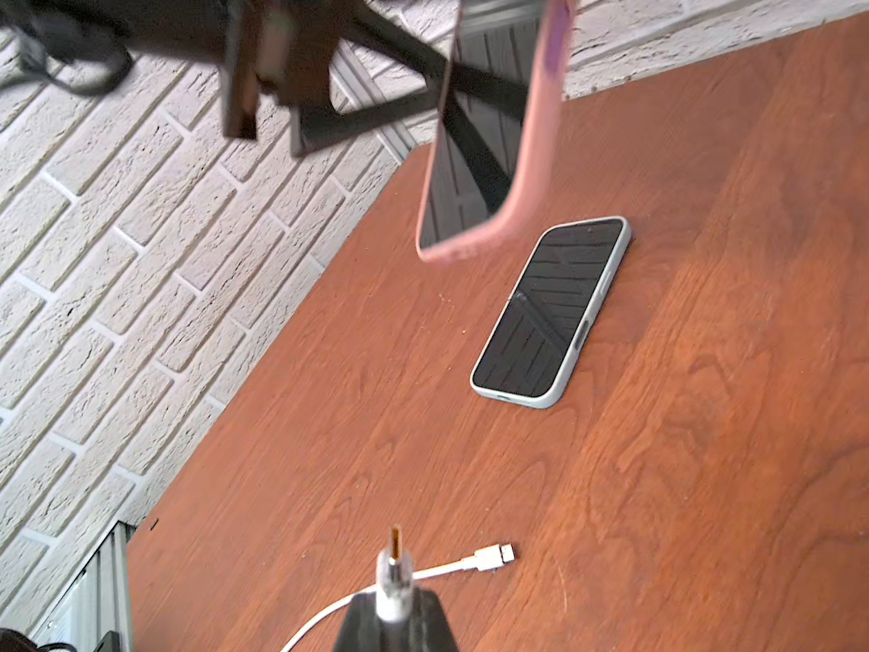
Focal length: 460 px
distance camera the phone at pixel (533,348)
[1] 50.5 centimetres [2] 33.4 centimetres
[2] 33.4 centimetres
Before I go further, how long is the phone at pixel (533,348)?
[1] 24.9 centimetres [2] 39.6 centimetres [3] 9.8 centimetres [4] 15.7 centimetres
[4] 15.7 centimetres
